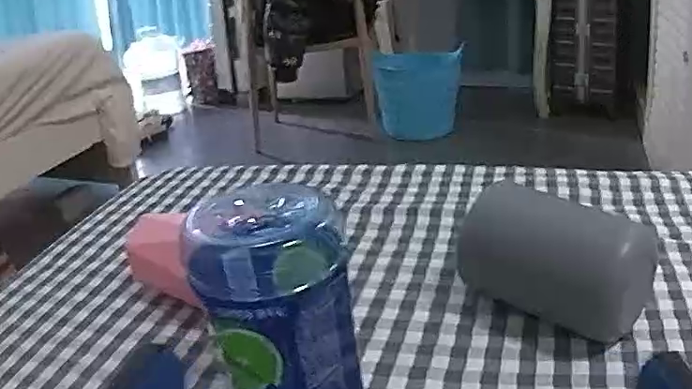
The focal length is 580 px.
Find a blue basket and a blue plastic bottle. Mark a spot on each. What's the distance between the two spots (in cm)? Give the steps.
Blue basket: at (414, 84), depth ≈ 213.6 cm
Blue plastic bottle: at (263, 250), depth ≈ 21.2 cm
Difference in the image plane ≈ 41.8 cm
Depth difference = 213.6 - 21.2 = 192.4 cm
Straight-line distance = √(difference in the image plane² + depth difference²) = √(41.8² + 192.4²) = 196.9 cm
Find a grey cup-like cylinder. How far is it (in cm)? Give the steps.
Location: (555, 259)
Edges: (462, 225), (653, 294)
Size in pixels = √((653 - 462)² + (294 - 225)²) = 203 px
Actual size ≈ 11.6 cm
Distance from the camera = focal length × actual size / size in pixels = 580 × 11.6 / 203 = 33.1 cm
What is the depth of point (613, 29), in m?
2.227
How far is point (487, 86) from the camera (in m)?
2.860
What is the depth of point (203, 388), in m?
0.289
